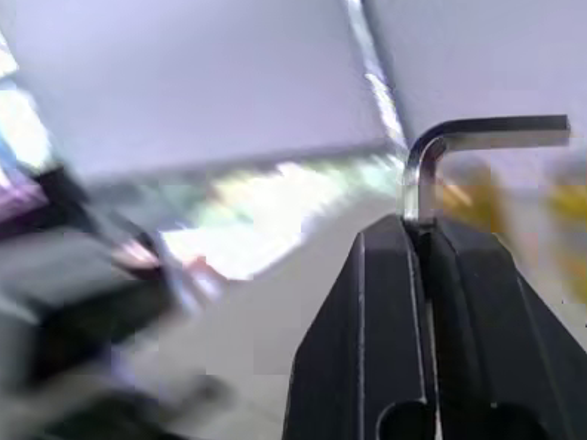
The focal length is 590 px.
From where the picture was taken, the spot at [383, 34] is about ninety-one centimetres away.
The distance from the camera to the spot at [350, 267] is eight centimetres.
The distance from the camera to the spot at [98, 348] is twenty centimetres.
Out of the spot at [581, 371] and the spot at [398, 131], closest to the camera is the spot at [581, 371].
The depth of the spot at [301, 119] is one hundred eleven centimetres.
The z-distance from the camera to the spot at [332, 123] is one hundred eight centimetres.
